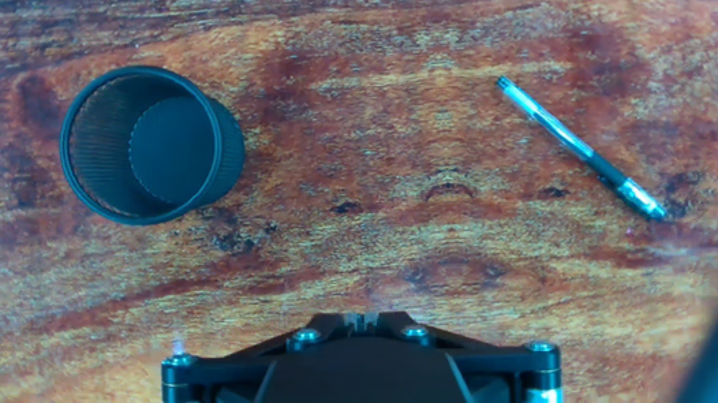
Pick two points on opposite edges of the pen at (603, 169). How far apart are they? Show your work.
Actual span ≈ 15.0 cm
Opposite edges: (498, 82), (661, 217)
Span in pixels = sqrt((661 - 498)^2 + (217 - 82)^2) = 212 px
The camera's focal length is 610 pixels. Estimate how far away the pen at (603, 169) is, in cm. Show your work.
Distance = focal length * actual span / span in pixels = 610 * 15.0 / 212 = 43.2 cm
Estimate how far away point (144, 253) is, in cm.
44.9
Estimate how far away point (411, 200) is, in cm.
44.9
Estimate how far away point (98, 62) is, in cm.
44.9
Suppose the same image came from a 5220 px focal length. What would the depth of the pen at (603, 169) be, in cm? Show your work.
Distance = focal length * actual span / span in pixels = 5220 * 15.0 / 212 = 369.3 cm
